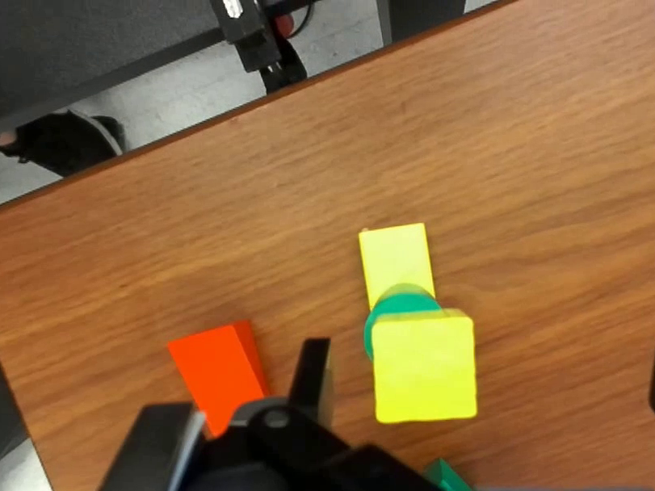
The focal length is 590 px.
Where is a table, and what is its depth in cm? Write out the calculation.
Location: (605, 161)
Edges: (431, 32), (449, 460)
Size in pixels = √((449 − 431)² + (460 − 32)²) = 428 px
True size ≈ 20.9 cm
Distance = focal length × true size ÷ size in pixels = 590 × 20.9 ÷ 428 = 28.8 cm
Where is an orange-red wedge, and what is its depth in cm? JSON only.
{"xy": [219, 367], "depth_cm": 27.2}
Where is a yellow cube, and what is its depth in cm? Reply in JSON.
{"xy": [426, 371], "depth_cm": 19.1}
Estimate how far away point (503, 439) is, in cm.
29.7
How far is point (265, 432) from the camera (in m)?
0.109
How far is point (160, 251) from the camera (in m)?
0.292
